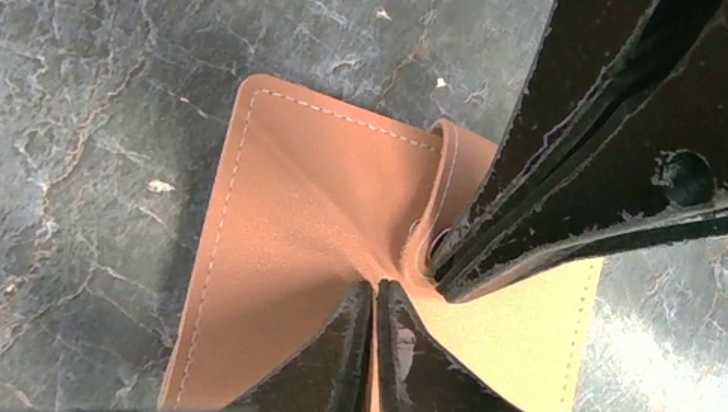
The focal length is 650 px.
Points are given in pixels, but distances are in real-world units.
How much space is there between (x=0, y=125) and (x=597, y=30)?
0.11m

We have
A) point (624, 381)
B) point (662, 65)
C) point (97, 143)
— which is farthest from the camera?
point (624, 381)

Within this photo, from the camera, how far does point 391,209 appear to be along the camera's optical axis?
156mm

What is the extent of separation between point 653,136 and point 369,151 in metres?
0.08

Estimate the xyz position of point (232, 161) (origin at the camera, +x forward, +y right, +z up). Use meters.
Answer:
(0.145, -0.029, 0.010)

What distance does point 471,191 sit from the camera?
0.16m

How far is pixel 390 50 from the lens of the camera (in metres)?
0.17

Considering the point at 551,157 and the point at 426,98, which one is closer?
the point at 551,157

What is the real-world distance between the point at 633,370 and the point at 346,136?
12.8 centimetres

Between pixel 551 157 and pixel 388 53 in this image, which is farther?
pixel 388 53

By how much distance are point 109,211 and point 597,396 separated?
0.15 m

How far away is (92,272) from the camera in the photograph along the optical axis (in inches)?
5.47

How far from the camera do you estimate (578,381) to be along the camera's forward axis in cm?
19.7

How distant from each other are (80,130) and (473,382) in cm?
9.9

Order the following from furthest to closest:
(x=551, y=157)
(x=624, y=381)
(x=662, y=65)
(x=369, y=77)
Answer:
(x=624, y=381) > (x=369, y=77) > (x=551, y=157) > (x=662, y=65)

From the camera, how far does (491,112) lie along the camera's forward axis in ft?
0.61

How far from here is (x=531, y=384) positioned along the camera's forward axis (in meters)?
0.17

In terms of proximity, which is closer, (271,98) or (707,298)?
(271,98)

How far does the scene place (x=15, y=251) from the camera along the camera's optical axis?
0.436 ft

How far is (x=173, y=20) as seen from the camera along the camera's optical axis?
14.8cm

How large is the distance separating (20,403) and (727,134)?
0.443 feet

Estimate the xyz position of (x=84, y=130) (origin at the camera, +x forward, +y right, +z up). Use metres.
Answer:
(0.139, -0.059, 0.016)

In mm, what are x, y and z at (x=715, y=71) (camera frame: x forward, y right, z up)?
(70, 38, 15)
